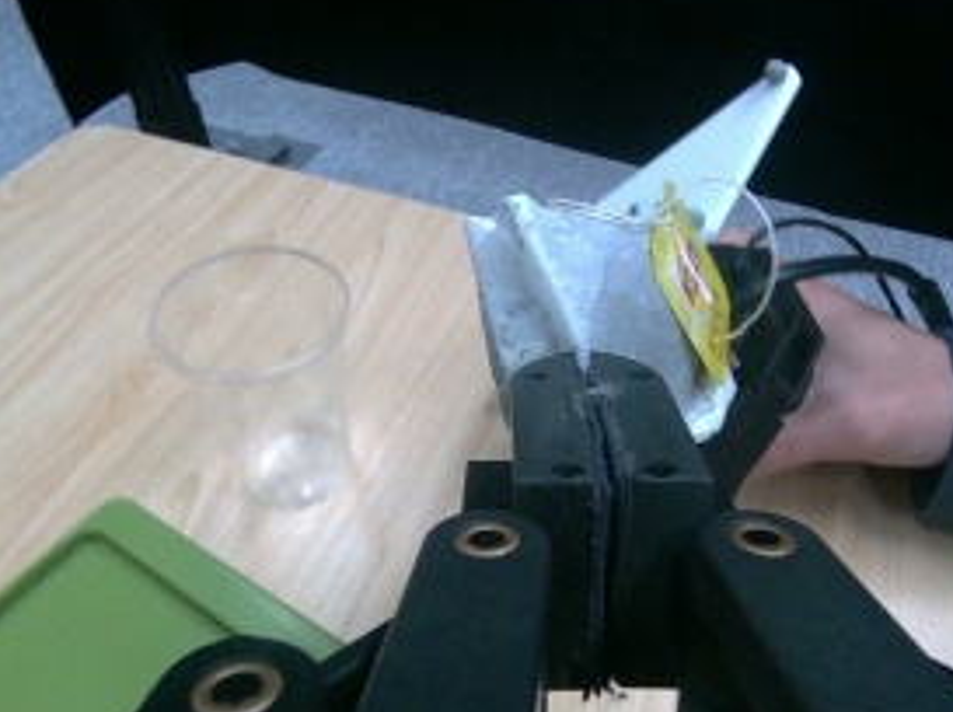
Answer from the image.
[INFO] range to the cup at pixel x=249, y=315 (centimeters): 30.8
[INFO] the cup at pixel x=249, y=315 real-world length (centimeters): 9.7
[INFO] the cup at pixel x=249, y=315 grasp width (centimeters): 5.4
